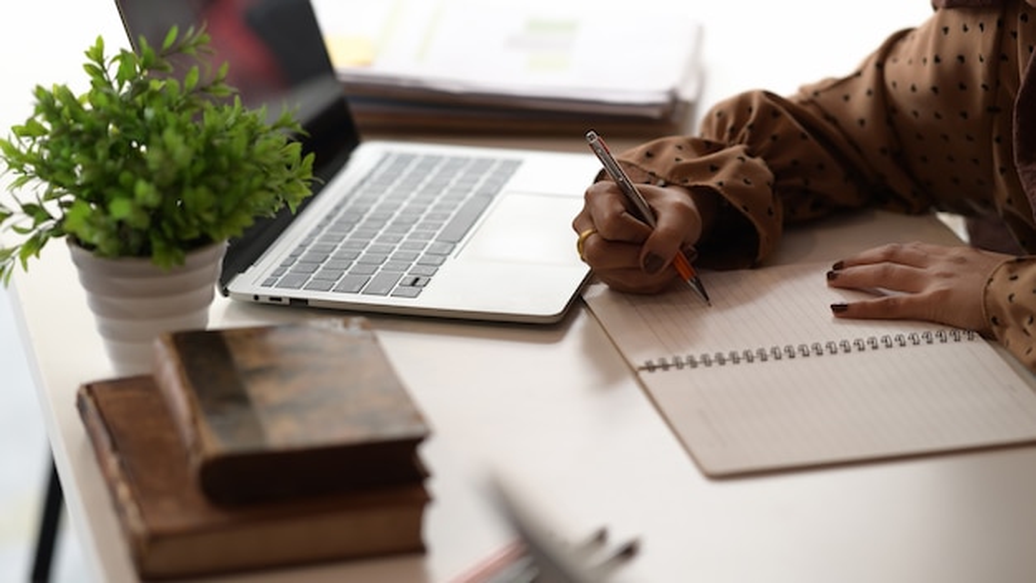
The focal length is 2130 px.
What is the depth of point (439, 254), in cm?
158.8
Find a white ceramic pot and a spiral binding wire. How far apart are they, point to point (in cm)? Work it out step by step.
White ceramic pot: at (146, 300), depth ≈ 136.9 cm
Spiral binding wire: at (808, 348), depth ≈ 145.9 cm
Offset in the image plane ≈ 43.9 cm
Depth offset = 145.9 - 136.9 = 9.0 cm
Total distance = √(offset in the image plane² + depth offset²) = √(43.9² + 9.0²) = 44.8 cm
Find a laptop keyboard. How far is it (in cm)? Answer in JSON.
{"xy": [396, 226], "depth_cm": 164.4}
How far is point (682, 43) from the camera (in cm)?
201.3
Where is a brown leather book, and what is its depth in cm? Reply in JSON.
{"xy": [290, 409], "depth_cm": 123.7}
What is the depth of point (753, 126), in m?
1.711
